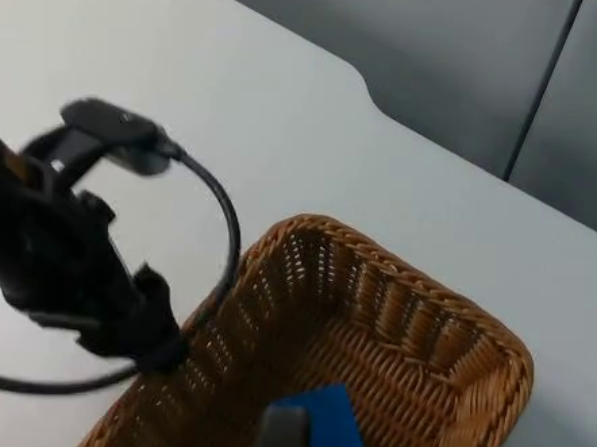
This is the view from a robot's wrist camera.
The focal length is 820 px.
In terms of distance to the camera, between the basket at pixel (443, 318) and the spot at pixel (68, 110) the larger belongs to the basket at pixel (443, 318).
In terms of distance to the camera, between the spot at pixel (481, 219) and the spot at pixel (523, 382) the larger belongs to the spot at pixel (481, 219).
From the look of it, the spot at pixel (291, 282) is 569 mm from the camera.
The spot at pixel (222, 238) has a depth from the camera of 617 mm.
Measured from the camera, the spot at pixel (311, 361) is 555 mm away.
The camera sees the spot at pixel (500, 24) at a depth of 619 mm.
